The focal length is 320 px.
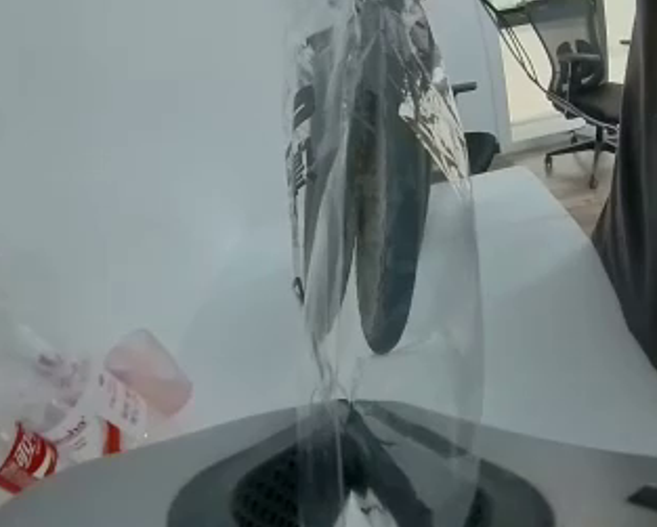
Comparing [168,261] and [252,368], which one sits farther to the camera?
[168,261]

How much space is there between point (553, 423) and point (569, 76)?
188.7 cm

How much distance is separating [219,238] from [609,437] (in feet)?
2.075

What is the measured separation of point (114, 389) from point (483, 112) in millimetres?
2293

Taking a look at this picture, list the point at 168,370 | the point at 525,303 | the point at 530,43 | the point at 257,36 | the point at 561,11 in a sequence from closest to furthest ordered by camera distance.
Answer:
the point at 525,303, the point at 168,370, the point at 257,36, the point at 561,11, the point at 530,43

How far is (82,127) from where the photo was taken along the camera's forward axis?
0.340 meters

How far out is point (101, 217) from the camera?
0.362 m

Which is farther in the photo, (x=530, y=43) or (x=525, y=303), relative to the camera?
(x=530, y=43)

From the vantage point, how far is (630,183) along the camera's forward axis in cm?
18.7

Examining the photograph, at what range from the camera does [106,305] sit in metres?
0.350

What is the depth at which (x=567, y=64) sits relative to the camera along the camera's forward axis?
122.7 centimetres

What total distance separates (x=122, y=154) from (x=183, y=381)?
329mm

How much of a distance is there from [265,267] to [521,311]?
40.7 cm

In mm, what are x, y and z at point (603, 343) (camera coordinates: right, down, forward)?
(262, 81, 241)

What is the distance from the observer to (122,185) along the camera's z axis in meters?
0.399

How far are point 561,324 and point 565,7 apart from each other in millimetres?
2306

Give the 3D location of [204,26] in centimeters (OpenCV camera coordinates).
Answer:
(-30.8, -56.9, 63.0)

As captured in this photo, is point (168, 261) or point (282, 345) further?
point (168, 261)

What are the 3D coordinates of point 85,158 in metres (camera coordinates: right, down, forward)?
(-0.316, -0.131, 0.344)

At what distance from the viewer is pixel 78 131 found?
33.4cm

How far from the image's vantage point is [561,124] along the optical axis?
1.803 m

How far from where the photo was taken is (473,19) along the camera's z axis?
1.476 m

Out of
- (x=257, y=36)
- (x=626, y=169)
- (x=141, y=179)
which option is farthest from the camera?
(x=257, y=36)
